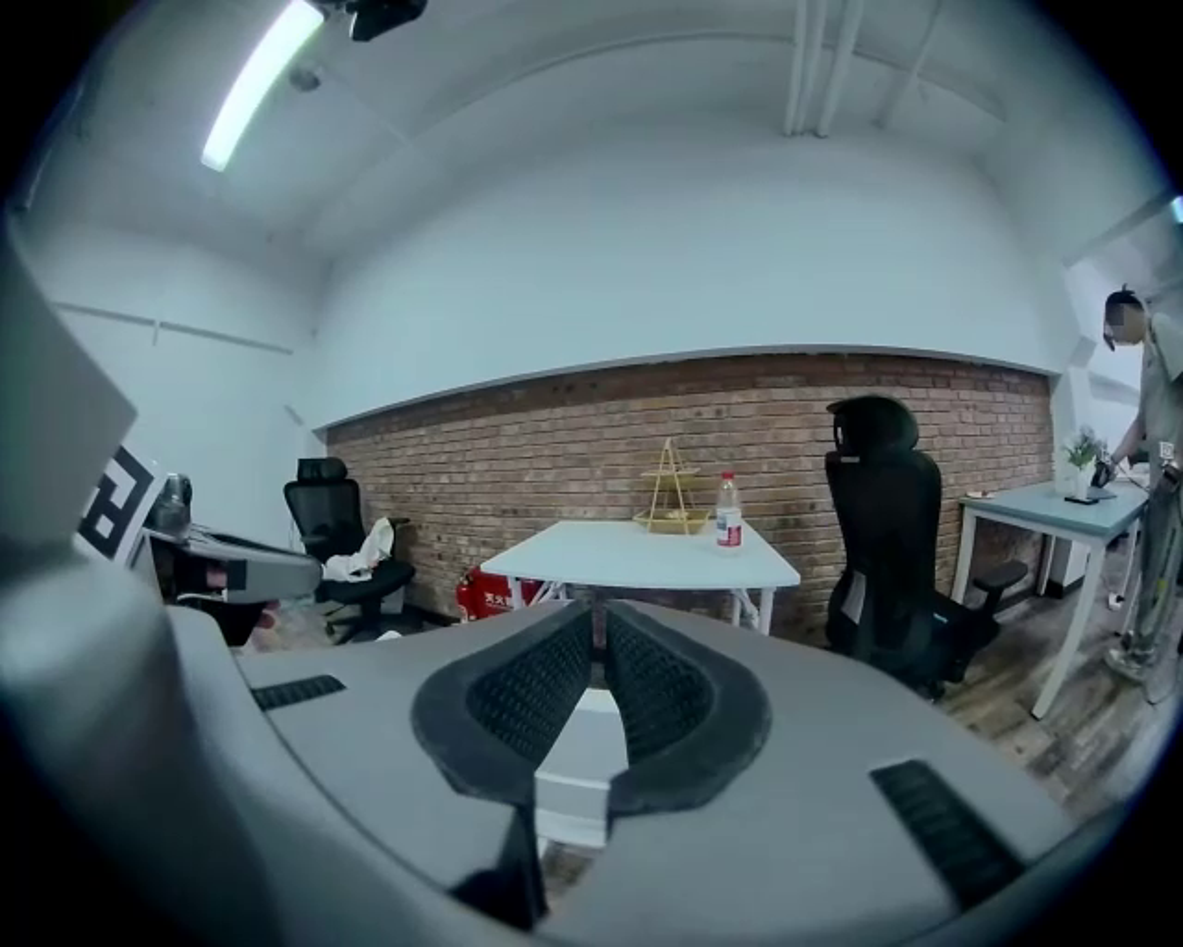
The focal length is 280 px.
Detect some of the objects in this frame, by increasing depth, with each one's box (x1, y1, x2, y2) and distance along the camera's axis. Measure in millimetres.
clear plastic bottle: [715, 472, 743, 553], 657 mm
gold tiered wire rack: [634, 437, 713, 536], 1133 mm
red bag: [457, 568, 542, 621], 1212 mm
white cloth: [322, 518, 394, 583], 1465 mm

